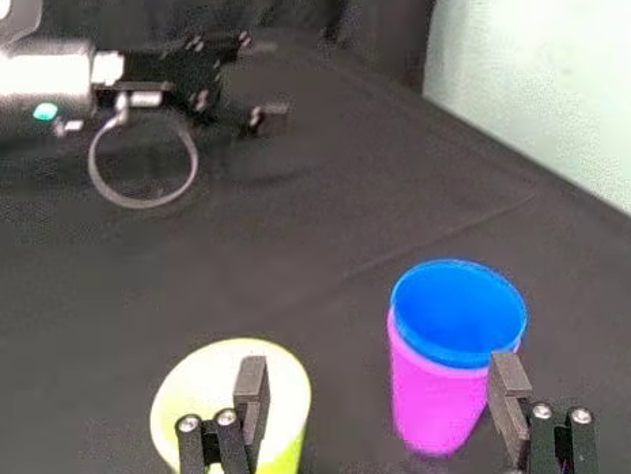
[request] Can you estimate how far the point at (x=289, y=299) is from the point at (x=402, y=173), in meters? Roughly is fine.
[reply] 0.20 meters
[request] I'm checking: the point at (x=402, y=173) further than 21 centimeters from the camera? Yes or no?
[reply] yes
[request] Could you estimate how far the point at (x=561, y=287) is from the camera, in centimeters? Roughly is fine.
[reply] 39 centimeters
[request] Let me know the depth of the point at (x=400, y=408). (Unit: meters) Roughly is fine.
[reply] 0.28 meters
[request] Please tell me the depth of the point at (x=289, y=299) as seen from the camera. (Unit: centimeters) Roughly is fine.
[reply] 39 centimeters
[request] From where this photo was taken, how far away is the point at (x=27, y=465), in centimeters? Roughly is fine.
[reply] 29 centimeters
